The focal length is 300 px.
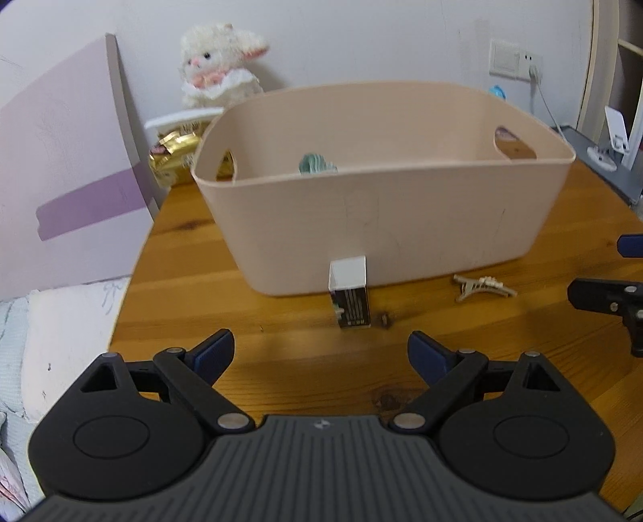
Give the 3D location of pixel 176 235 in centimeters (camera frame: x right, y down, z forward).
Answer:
(-16.8, -3.0, 31.7)

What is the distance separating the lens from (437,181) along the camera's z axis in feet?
0.50

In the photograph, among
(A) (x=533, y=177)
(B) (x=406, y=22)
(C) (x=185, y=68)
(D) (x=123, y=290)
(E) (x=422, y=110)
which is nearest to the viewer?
(A) (x=533, y=177)

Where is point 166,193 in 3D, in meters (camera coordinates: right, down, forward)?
(-0.341, -0.149, 0.582)

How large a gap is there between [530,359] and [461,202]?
11.2cm

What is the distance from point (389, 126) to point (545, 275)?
0.769 feet

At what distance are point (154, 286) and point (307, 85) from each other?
46.6 cm

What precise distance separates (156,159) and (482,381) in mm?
445

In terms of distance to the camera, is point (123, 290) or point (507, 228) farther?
point (123, 290)

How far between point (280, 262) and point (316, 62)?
1.558 feet

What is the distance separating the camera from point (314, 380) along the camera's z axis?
0.19 metres

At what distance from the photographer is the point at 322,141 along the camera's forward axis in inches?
12.74

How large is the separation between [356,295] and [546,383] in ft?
0.42

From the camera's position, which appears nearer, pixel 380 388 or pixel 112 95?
pixel 380 388

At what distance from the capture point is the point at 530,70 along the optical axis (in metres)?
0.48

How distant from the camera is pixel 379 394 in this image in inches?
7.09

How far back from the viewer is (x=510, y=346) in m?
0.19

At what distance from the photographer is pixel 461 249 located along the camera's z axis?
8.08 inches

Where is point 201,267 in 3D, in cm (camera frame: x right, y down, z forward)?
(-11.8, 0.6, 27.7)

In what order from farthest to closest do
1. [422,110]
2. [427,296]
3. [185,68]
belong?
[185,68]
[422,110]
[427,296]

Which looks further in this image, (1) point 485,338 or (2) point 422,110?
(2) point 422,110

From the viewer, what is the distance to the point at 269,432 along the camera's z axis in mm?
56

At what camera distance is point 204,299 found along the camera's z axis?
0.25m
